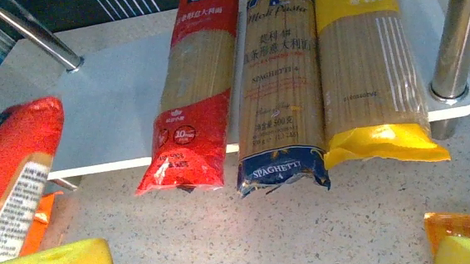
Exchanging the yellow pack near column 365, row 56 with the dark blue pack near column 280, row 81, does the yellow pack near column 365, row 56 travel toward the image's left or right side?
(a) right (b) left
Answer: (b) left
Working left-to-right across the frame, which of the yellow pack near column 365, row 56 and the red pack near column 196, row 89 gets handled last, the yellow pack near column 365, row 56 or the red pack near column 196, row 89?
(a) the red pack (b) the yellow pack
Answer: (b) the yellow pack
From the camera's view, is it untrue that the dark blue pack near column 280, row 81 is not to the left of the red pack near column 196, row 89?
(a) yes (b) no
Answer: (b) no
